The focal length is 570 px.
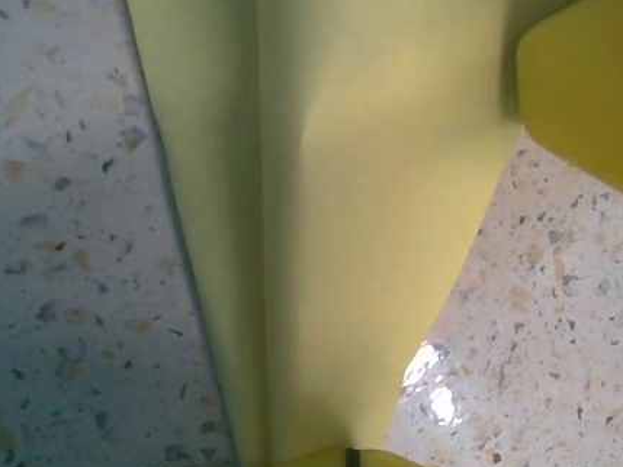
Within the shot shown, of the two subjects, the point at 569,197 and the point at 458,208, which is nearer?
the point at 458,208

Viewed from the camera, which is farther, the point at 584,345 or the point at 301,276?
the point at 584,345

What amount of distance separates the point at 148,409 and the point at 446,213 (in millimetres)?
54

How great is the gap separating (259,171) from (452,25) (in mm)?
33

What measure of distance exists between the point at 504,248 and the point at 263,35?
0.191 ft

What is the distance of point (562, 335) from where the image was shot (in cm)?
11.0

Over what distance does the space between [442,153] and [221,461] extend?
0.058 m

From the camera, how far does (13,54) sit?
77 millimetres

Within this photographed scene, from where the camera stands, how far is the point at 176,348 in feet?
0.276

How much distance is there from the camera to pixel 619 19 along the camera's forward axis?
0.060 meters

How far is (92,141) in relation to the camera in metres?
0.080

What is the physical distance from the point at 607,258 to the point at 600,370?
0.93 inches

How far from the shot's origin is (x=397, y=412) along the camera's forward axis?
9.7 cm

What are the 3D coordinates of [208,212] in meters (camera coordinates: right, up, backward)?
(-0.014, 0.003, -0.081)

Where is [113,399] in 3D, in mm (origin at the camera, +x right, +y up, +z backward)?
(-28, -24, -81)

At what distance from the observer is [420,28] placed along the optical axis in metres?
0.076

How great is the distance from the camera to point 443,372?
0.329 ft

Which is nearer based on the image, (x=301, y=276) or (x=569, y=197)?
(x=301, y=276)

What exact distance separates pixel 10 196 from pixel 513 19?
73mm

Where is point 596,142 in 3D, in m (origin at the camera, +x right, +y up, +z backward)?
(0.035, 0.011, -0.068)

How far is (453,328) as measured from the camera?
10.1 cm
